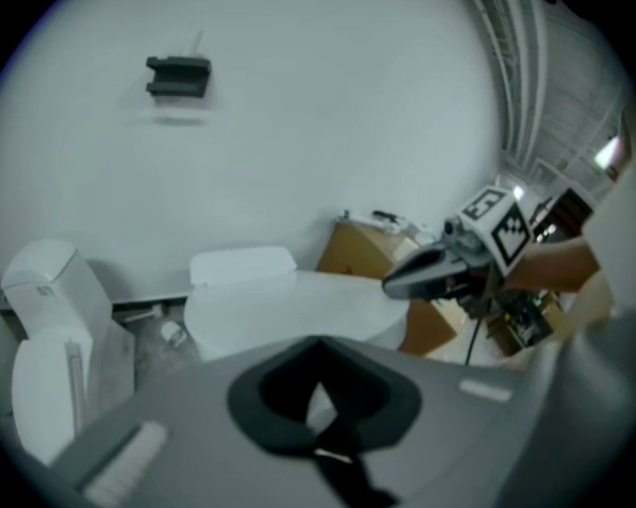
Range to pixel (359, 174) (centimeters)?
That's 77 centimeters.
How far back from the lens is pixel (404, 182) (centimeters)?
I'd say 97 centimeters.
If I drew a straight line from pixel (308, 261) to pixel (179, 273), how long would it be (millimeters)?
About 740 millimeters apart.
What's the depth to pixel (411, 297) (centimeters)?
Roughly 18 centimeters.
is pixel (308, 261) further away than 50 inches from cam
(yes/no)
no
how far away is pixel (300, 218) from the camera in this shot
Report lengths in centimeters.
Depth: 79 centimeters.
